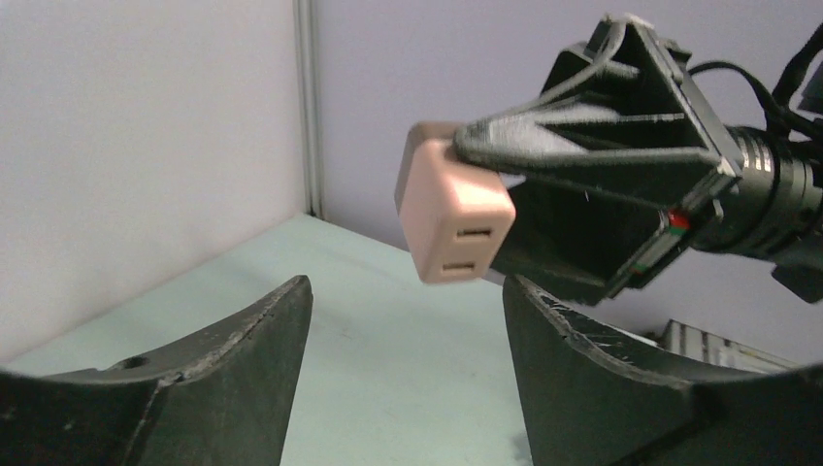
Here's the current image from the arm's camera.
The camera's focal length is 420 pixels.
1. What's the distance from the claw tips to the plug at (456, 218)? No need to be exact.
4 centimetres
